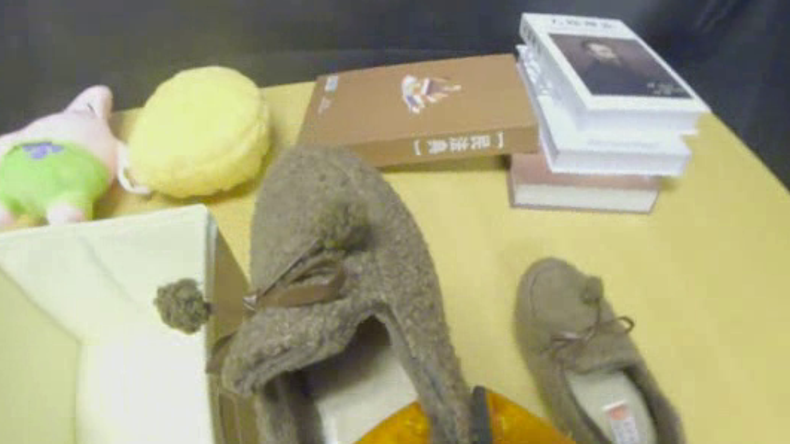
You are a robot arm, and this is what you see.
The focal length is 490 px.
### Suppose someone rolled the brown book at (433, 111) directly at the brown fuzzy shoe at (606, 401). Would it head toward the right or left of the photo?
right

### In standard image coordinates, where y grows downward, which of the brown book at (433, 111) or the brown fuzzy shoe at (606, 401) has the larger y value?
the brown fuzzy shoe

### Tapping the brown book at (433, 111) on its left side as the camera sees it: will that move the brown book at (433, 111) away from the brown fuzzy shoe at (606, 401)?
no

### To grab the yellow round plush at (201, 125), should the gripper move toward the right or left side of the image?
left

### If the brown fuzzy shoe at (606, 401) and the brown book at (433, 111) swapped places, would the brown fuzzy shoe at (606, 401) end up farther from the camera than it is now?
yes

